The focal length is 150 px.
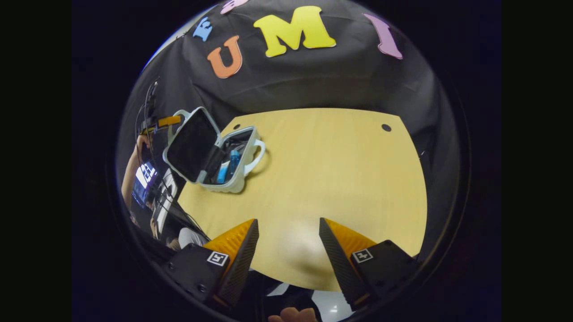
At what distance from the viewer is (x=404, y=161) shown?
0.36m

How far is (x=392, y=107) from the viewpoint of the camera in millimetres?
523

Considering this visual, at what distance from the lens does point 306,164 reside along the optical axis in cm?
49.2

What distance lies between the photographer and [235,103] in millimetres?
864

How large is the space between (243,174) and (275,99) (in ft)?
1.84

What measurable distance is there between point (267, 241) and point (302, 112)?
0.68m

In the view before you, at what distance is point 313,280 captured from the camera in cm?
27.4

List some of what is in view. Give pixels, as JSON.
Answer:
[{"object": "suitcase lid", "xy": [191, 146]}]

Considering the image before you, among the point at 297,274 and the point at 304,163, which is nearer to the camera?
the point at 297,274

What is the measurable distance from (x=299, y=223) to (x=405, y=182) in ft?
1.15

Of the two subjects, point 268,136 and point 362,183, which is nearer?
point 362,183

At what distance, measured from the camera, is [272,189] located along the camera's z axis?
480 millimetres

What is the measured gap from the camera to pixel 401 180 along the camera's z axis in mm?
340

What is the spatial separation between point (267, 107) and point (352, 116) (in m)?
0.53

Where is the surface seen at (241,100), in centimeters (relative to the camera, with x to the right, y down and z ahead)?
(-27.6, -55.2, 82.8)

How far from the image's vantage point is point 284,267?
12.59 inches

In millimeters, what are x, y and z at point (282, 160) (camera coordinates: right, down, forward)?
(-3, -60, 540)

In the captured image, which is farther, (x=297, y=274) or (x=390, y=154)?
(x=390, y=154)
